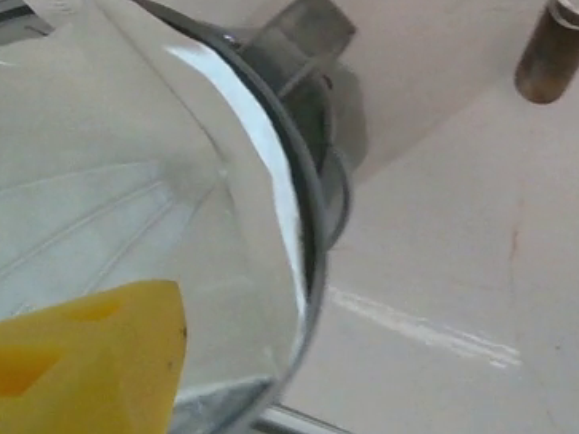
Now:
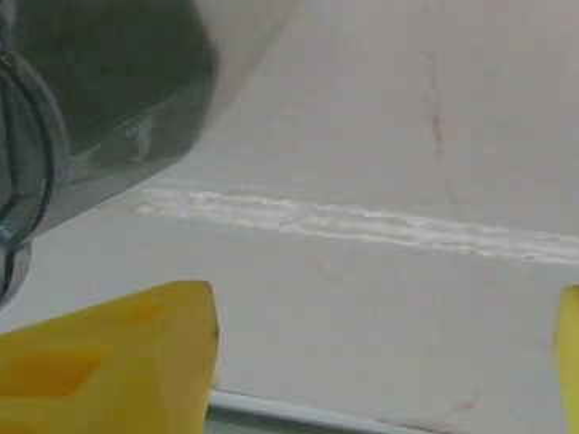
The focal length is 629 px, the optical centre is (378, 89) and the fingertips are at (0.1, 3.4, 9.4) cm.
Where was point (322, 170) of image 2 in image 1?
[421, 250]
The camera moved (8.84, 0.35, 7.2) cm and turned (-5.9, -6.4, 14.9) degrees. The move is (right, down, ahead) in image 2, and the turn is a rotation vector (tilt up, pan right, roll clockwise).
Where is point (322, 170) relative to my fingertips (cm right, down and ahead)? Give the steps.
In image 1: (421, 250)
Lens distortion: small
Without the rotation = (421, 250) rotated by (5.9, 6.4, -14.9) degrees = (522, 160)
Disparity in x = 522 - 322 = 200 px
Pixels from centre = 522 - 378 = 144 px
Depth = (focal length * move right - pixels from centre * move ahead) / disparity = (629 * 8.84 - 144 * 7.2) / 200 = (5560.36 - 1036.8) / 200 = 4523.56 / 200 = 22.6 cm
Right of the camera = (x - centre x) * depth / focal length = (322 - 378) * 22.6 / 629 = -2.0 cm
Down from the camera = (y - centre y) * depth / focal length = (170 - 89) * 22.6 / 629 = 2.9 cm
Offset = (right, down, depth) - fingertips = (-2.0, 2.9, 22.6) - (0.1, 3.4, 9.4) = (-2.1, -0.5, 13.2) cm
Would closing now pinch that exact spot? no
